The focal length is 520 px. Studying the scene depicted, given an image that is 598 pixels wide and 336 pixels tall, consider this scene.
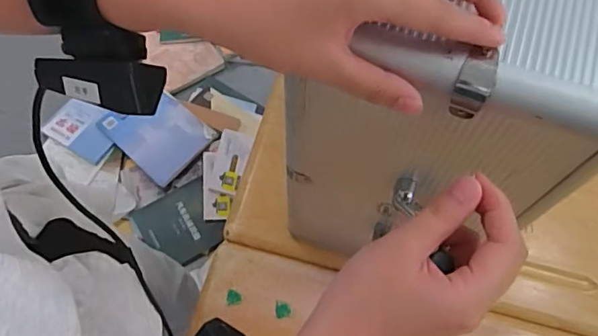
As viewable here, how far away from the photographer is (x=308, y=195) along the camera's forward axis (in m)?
0.56

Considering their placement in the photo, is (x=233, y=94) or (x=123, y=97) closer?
(x=123, y=97)

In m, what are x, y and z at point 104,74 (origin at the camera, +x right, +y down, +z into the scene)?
(-0.106, -0.051, 0.285)

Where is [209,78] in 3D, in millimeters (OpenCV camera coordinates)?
(-255, -255, 1484)

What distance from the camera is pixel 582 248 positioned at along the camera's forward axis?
2.067ft

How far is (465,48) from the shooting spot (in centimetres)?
27.2

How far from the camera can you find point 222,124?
4.629 ft

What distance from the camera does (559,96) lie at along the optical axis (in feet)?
0.87

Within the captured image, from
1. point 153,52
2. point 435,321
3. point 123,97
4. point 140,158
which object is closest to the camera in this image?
point 435,321

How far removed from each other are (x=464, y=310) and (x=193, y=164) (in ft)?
3.77

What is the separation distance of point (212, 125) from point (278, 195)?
2.575ft

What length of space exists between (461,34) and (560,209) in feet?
1.55

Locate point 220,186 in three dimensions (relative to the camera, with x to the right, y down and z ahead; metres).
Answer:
(-0.198, 0.047, 1.320)

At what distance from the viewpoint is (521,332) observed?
57.7 centimetres

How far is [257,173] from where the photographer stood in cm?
66.8

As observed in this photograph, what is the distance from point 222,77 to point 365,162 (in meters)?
1.03

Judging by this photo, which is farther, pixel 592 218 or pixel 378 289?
pixel 592 218

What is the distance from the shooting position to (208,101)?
143.8 cm

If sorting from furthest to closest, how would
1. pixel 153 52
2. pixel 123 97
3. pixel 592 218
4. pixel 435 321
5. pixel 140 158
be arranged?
pixel 153 52 → pixel 140 158 → pixel 592 218 → pixel 123 97 → pixel 435 321

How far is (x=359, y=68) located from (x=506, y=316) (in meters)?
0.44

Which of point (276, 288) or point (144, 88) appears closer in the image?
point (144, 88)

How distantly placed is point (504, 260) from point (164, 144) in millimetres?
1213

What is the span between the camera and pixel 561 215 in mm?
643
